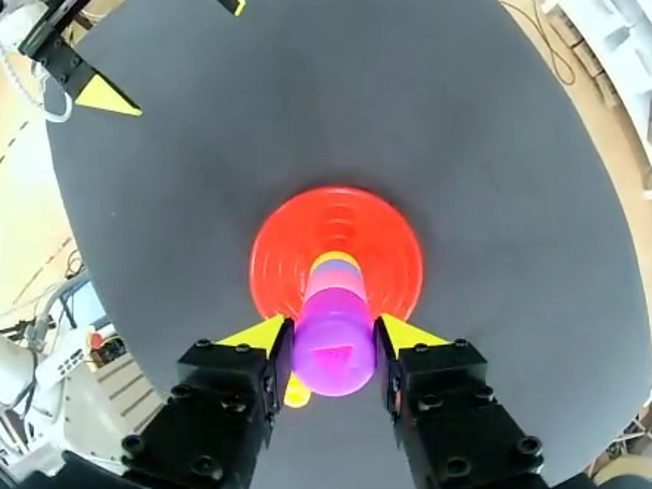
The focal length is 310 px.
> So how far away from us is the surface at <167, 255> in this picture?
32.4 cm
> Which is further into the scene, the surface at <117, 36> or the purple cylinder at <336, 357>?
the surface at <117, 36>
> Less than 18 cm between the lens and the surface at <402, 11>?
no
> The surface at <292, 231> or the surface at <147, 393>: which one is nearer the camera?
the surface at <292, 231>
